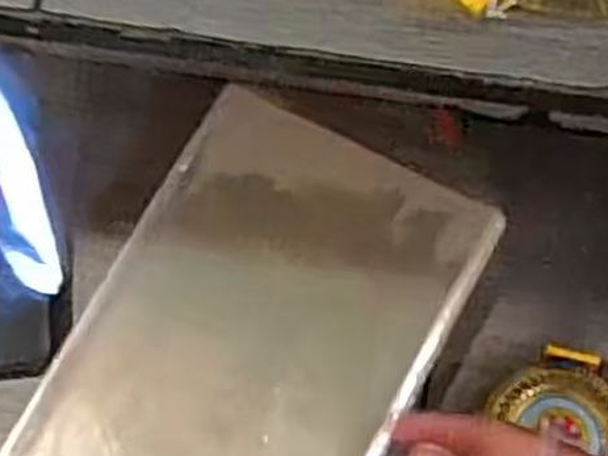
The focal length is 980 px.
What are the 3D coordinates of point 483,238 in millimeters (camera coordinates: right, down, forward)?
(102, 6, 557)

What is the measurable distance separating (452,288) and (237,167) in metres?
0.143

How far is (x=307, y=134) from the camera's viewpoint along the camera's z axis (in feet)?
1.895

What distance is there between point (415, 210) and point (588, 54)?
26.8 centimetres

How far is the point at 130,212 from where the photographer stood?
0.587 metres

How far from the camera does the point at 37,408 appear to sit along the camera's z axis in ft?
1.782

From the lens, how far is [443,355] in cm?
54.6

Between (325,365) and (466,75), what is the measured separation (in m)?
0.275

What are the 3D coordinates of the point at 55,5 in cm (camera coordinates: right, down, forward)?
(-7.7, -6.9, 31.5)

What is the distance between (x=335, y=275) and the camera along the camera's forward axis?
0.560 meters

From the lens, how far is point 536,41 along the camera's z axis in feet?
0.986

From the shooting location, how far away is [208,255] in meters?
0.566

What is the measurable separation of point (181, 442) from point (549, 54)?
320 millimetres

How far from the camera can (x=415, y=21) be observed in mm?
307

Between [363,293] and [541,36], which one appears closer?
[541,36]

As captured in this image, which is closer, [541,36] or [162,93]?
[541,36]

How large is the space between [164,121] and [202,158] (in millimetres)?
31

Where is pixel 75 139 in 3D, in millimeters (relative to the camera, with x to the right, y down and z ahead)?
(-131, -50, 575)

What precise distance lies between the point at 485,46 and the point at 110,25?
4.57 inches

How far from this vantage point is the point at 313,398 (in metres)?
0.538
